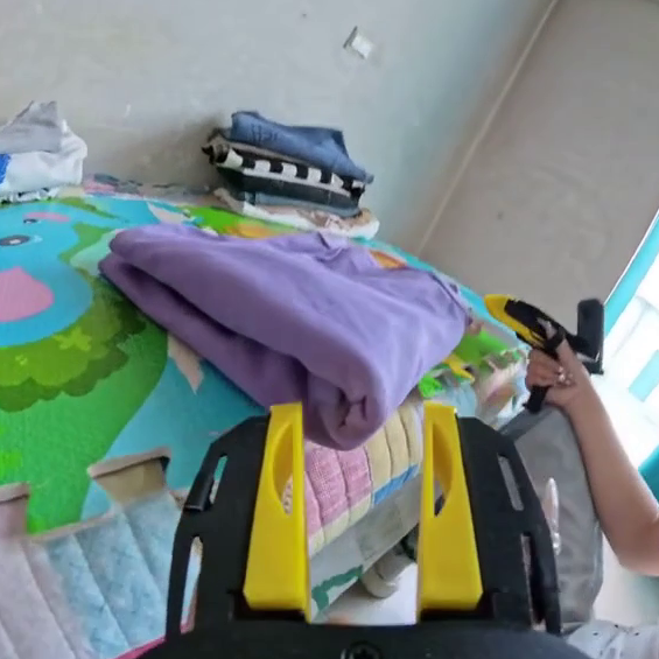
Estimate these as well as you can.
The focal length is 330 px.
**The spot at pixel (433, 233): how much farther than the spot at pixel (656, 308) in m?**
Approximately 0.85 m.

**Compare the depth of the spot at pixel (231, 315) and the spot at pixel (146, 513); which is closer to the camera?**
The spot at pixel (146, 513).

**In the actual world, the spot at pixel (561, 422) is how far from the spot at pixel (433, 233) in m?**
Approximately 2.01 m.

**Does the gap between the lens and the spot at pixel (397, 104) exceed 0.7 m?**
Yes.

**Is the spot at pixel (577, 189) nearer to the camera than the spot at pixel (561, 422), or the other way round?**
The spot at pixel (561, 422).

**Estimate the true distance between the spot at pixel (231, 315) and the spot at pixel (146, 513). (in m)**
Approximately 0.14 m.

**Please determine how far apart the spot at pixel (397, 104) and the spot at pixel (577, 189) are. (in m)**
Approximately 1.14 m.

